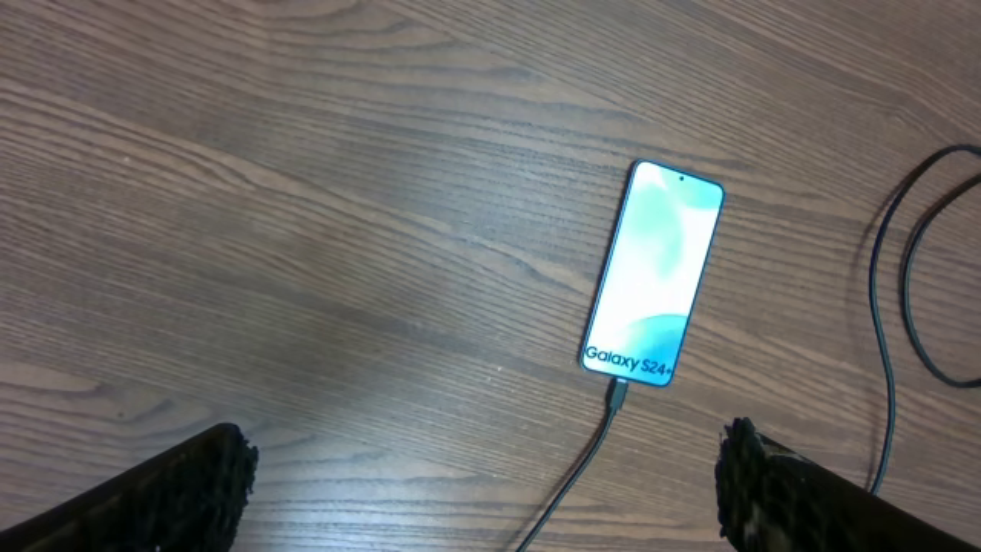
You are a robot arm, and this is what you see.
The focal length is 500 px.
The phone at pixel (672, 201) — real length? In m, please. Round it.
0.16m
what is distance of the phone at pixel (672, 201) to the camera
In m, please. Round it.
0.36m
